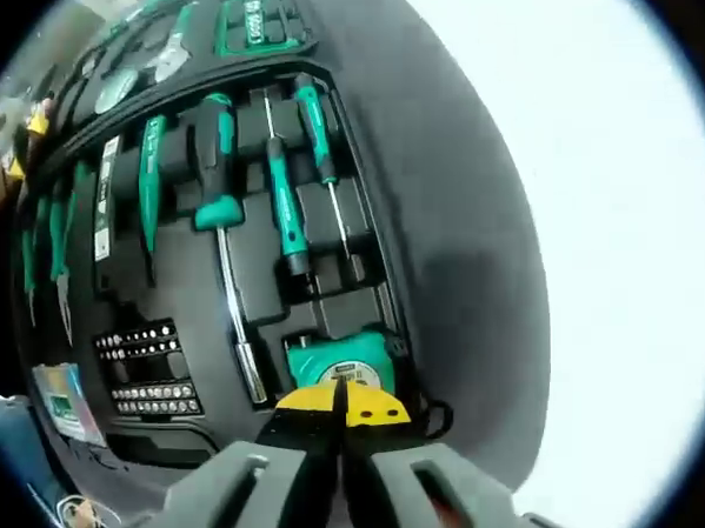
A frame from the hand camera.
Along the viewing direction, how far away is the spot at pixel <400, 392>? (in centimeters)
Roughly 13.6cm.

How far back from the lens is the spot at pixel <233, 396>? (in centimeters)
Roughly 11.3cm.

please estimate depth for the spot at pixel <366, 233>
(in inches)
Roughly 5.8in.

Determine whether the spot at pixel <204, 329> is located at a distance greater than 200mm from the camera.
No.

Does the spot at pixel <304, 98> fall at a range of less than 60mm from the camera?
No.

